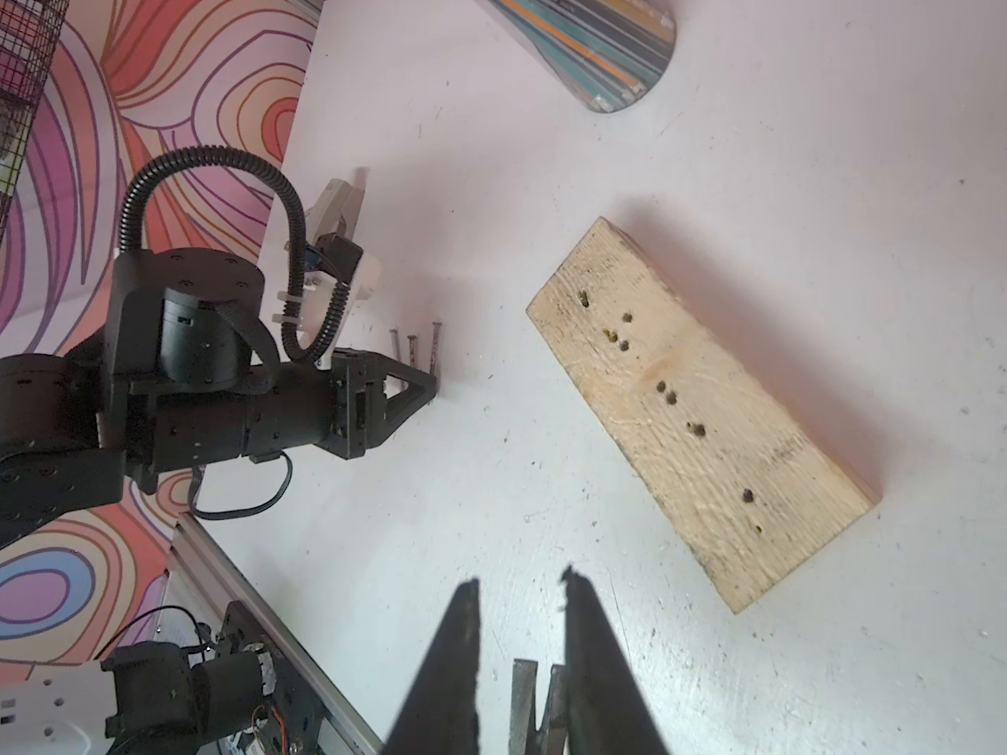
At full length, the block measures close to 20.1 cm.
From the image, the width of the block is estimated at 7.9 cm.
